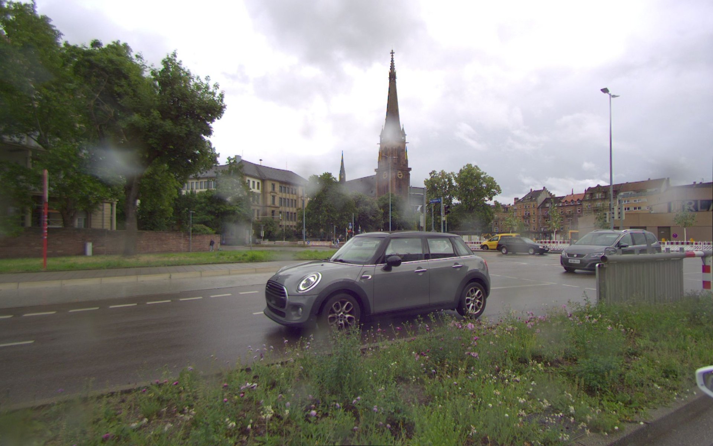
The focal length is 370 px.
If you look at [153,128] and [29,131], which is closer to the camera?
[153,128]

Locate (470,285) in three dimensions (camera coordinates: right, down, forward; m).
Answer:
(1.88, 0.97, 6.18)

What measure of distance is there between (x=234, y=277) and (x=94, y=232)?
2708cm

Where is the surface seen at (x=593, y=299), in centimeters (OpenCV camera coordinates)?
(360, 109, 560)

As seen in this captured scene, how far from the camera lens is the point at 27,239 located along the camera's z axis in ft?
93.8

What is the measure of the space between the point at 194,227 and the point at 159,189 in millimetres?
13346

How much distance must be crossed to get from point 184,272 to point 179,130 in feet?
24.5

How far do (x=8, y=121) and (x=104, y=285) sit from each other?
33.4m

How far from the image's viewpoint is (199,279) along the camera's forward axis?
13.5 meters

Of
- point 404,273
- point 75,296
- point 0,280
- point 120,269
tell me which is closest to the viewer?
point 404,273

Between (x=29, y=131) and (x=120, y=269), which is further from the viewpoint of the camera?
(x=29, y=131)

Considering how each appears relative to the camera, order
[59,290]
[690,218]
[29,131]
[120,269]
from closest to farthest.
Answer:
[59,290]
[120,269]
[29,131]
[690,218]

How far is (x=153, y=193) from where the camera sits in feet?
115

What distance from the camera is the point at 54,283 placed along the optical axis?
11202 millimetres

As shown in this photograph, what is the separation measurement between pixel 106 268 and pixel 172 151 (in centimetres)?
722

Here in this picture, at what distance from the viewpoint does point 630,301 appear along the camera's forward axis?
19.6ft

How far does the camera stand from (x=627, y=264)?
5.97 meters

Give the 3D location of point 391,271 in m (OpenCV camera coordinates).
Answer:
(0.49, 0.66, 5.48)

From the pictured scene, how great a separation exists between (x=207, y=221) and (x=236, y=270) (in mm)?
46007

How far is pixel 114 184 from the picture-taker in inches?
1141

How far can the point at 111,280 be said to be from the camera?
12.0m

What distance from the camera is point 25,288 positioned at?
1077 cm

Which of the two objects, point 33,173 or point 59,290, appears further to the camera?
point 33,173
